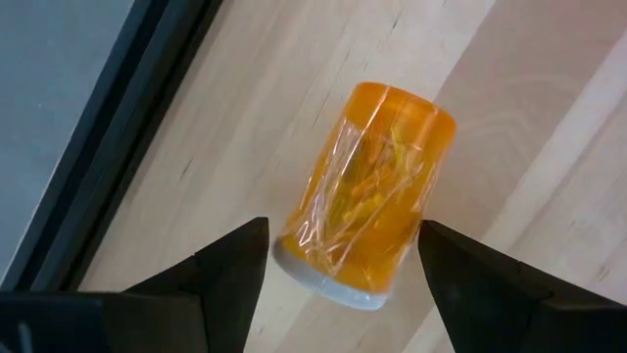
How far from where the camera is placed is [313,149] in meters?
0.140

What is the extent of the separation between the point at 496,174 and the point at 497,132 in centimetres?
1.7

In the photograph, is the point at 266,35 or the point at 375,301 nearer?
the point at 375,301

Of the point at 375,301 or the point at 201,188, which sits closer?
the point at 375,301

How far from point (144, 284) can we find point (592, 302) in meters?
0.084

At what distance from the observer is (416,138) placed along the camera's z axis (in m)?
0.099

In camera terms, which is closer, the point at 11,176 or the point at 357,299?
the point at 357,299

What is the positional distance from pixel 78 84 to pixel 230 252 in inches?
5.10

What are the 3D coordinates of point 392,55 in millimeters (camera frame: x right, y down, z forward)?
(32, -53, 134)

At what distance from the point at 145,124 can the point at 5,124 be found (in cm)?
7.9

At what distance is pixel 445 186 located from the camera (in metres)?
0.135

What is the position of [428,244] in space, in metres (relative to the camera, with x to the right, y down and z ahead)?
(0.035, 0.020, 0.098)

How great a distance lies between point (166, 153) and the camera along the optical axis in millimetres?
146

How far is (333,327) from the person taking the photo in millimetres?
144

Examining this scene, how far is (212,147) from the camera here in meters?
0.144

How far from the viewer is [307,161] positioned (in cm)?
14.1

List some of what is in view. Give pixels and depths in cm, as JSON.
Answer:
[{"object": "orange bottle", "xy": [366, 186], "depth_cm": 9.9}]

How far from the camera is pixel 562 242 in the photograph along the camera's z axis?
13.0 centimetres
